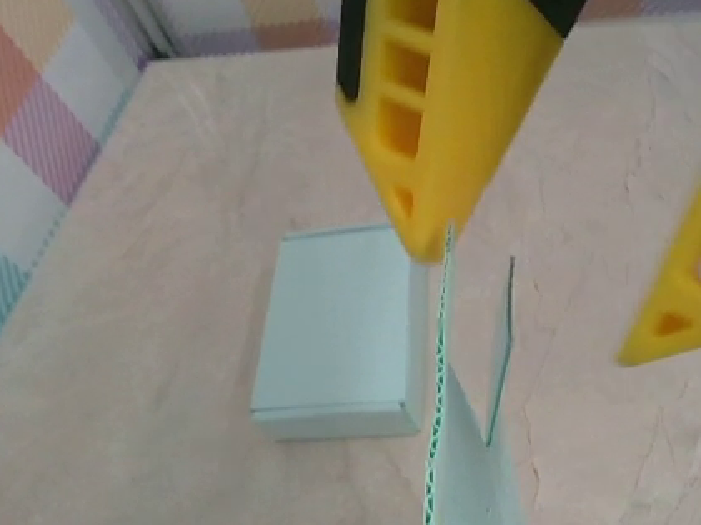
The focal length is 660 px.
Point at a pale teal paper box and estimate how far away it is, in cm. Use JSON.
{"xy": [343, 342], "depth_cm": 43.6}
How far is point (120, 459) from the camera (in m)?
0.471
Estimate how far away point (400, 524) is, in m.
0.406
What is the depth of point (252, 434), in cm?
46.1
